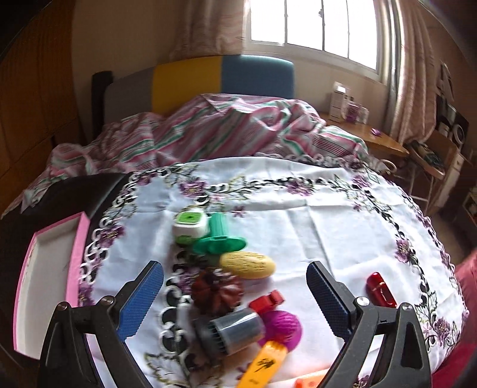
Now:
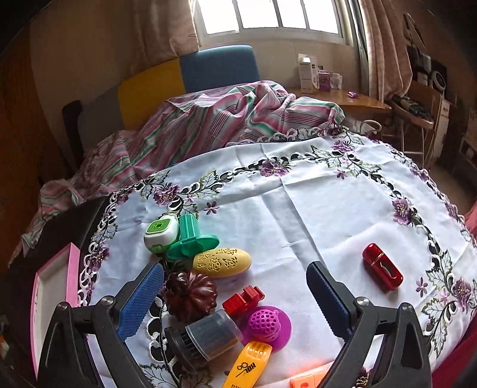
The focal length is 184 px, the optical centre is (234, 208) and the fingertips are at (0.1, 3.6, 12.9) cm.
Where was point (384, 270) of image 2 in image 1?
[382, 296]
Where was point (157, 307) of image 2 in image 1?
[173, 297]
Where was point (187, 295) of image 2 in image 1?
[216, 289]
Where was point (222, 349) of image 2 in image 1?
[245, 345]
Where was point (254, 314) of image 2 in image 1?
[278, 315]
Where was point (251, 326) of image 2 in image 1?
[275, 325]
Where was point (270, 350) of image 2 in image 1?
[286, 350]
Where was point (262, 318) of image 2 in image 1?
[286, 319]
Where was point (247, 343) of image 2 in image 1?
[266, 342]
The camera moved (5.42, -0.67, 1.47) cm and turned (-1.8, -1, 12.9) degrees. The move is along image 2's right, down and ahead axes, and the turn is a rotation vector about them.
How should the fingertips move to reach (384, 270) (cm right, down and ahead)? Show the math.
In image 1: (382, 296)
Lens distortion: too large to triangulate
Estimated depth ≈ 16.0 cm
Right of the camera ≈ 18.5 cm
Down from the camera ≈ 7.6 cm
Offset = (right, down, depth) - fingertips = (18.5, 7.6, 16.0) - (0.1, 3.6, 12.9) = (18.4, 4.0, 3.1) cm
Between the fingers? no
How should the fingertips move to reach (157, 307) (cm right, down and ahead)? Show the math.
In image 1: (173, 297)
Lens distortion: too large to triangulate
Estimated depth ≈ 20.2 cm
Right of the camera ≈ -10.2 cm
Down from the camera ≈ 13.1 cm
Offset = (right, down, depth) - fingertips = (-10.2, 13.1, 20.2) - (0.1, 3.6, 12.9) = (-10.3, 9.5, 7.3) cm
Between the fingers? no
